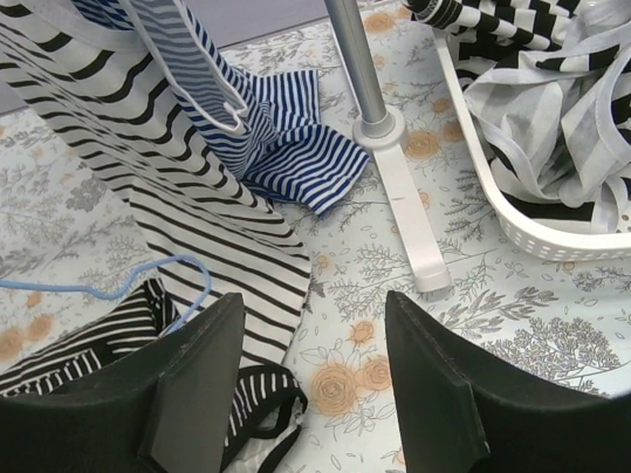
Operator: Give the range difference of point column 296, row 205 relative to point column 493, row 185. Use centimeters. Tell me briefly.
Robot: It's 14.1cm farther away.
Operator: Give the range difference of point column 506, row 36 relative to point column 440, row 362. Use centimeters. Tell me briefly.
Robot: It's 32.6cm farther away.
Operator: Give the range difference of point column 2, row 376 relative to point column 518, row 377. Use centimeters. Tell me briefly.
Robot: It's 36.9cm farther away.
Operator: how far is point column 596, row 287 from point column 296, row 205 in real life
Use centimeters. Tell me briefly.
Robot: Close to 28.7cm.
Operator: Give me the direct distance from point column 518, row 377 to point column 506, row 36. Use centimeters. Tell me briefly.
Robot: 41.4cm
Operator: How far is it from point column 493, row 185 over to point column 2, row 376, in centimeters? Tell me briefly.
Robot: It comes to 48.8cm.
